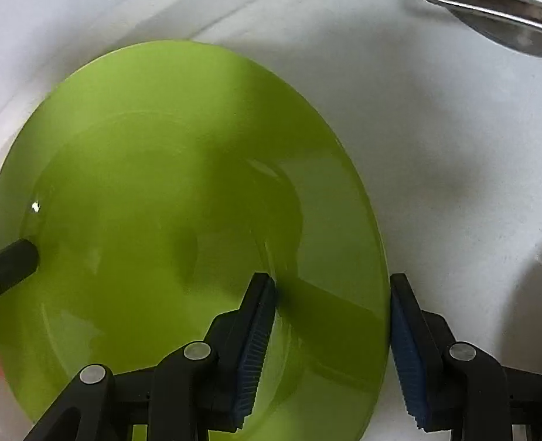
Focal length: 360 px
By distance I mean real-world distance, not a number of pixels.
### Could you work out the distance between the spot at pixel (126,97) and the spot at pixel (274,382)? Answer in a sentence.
The distance from the spot at pixel (126,97) to the spot at pixel (274,382) is 13.8 cm.

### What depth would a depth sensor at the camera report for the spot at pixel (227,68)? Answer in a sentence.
The spot at pixel (227,68) is at a depth of 13.1 cm.

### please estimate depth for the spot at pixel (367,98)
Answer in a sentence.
Relative to the camera, the spot at pixel (367,98) sits at a depth of 21.9 cm.

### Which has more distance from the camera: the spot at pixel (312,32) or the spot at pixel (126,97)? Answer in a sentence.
Of the spot at pixel (126,97) and the spot at pixel (312,32), the more remote from the camera is the spot at pixel (312,32).

